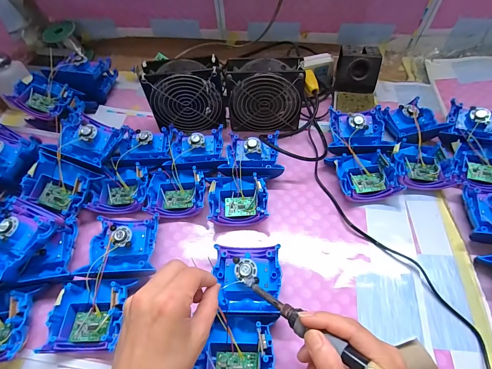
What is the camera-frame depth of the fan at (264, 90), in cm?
46.7
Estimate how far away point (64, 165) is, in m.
0.391
